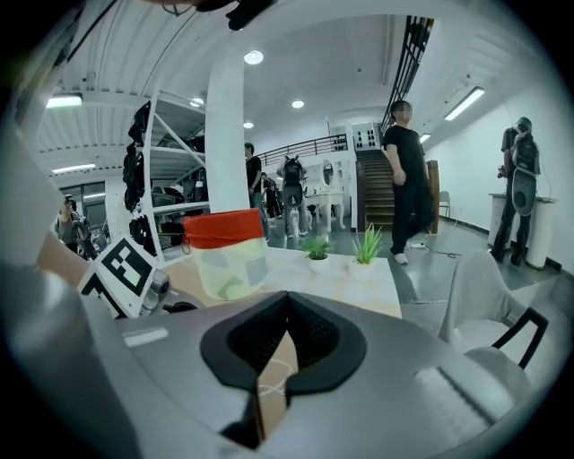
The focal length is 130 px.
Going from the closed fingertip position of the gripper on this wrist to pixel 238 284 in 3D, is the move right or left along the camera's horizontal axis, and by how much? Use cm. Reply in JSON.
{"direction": "left", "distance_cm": 10.6}

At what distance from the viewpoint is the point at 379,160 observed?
13.344 ft

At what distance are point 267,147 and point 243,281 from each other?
710.4 cm

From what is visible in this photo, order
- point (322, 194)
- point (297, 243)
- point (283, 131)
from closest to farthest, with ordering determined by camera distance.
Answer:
point (297, 243) < point (322, 194) < point (283, 131)

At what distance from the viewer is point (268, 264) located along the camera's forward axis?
17.23 inches

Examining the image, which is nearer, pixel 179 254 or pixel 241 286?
pixel 241 286

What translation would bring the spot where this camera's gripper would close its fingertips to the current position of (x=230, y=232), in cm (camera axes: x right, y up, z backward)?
(-10.9, 4.1, -14.3)

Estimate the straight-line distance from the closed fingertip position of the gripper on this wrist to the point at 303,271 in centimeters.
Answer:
28.5

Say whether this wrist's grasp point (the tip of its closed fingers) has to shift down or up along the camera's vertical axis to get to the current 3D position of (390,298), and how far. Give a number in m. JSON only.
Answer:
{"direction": "down", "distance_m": 0.094}

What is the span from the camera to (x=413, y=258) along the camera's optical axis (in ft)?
3.978

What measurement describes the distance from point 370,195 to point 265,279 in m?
3.353

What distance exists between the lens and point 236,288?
27.0cm

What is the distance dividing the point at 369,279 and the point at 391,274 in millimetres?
68

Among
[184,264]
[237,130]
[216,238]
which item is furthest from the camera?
[237,130]

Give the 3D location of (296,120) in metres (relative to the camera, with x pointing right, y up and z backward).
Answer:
(0.314, 5.128, -5.572)

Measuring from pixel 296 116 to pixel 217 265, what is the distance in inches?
293.16

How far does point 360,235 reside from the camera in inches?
86.32

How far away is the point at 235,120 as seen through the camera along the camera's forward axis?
3.006 ft

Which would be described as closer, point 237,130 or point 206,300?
point 206,300

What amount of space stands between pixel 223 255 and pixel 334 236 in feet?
7.501

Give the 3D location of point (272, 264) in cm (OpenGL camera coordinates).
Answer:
(-5.9, -12.5, -43.9)

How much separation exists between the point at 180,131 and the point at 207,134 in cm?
58.5

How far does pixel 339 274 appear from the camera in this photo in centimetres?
33.8

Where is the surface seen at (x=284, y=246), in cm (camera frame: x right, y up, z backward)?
(-8.3, -31.8, -216.9)

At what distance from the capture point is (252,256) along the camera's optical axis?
28.6cm

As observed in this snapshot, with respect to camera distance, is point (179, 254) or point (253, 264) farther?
point (179, 254)

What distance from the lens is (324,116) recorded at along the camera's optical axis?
5430mm
